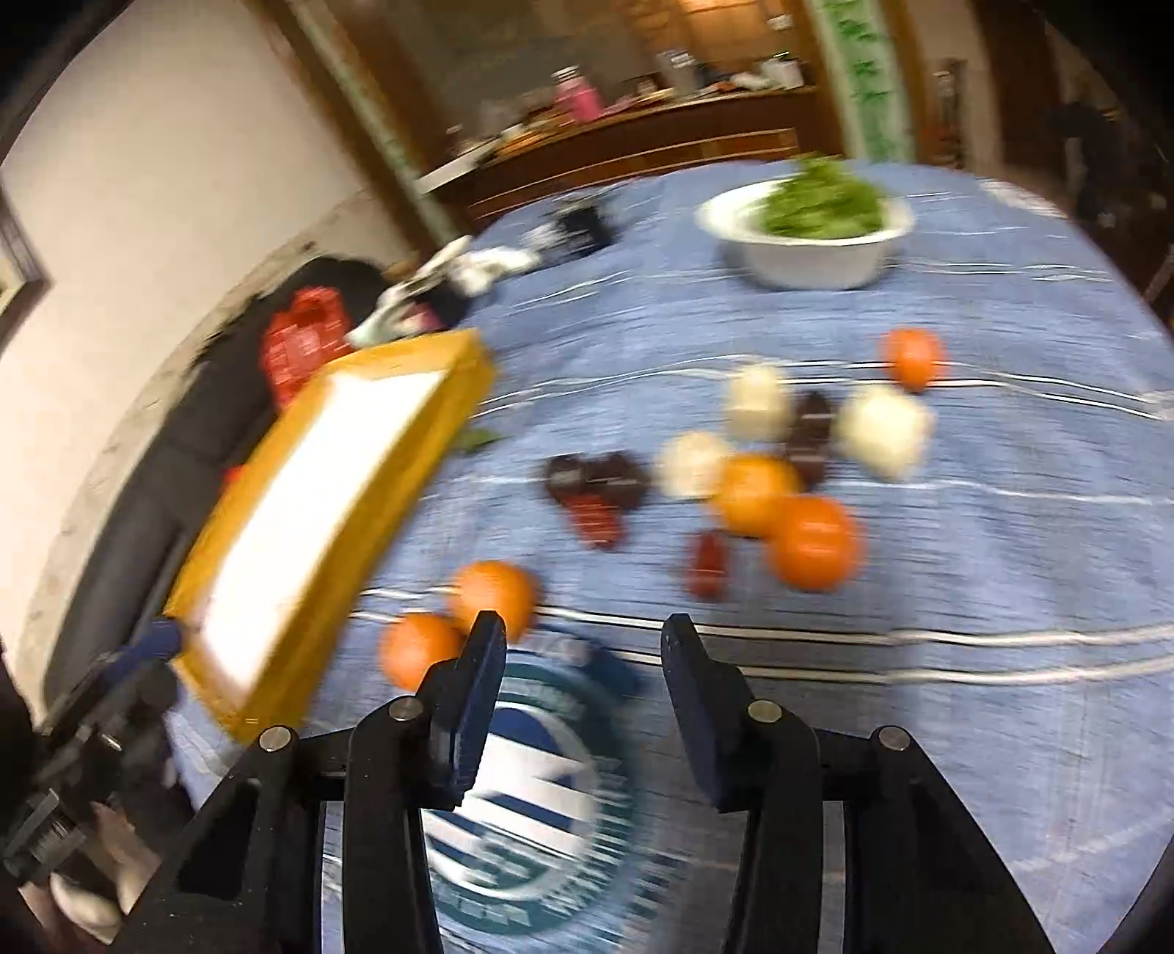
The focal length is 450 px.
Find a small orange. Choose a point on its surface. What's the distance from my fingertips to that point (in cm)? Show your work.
Where the fingertips would meet: pixel (584, 630), depth ≈ 12.9 cm
Small orange: pixel (491, 584), depth ≈ 17.0 cm
Forward = object depth - fingertip depth = 17.0 - 12.9 = 4.1 cm
Right of the fingertips ≈ -3.6 cm
Down from the fingertips ≈ -0.6 cm
Distance = √(forward² + right² + down²) = √(4.1² + (-3.6)² + (-0.6)²) = 5.5 cm
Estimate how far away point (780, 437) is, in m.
0.190
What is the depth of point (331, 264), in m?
1.149
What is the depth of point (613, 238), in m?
0.403
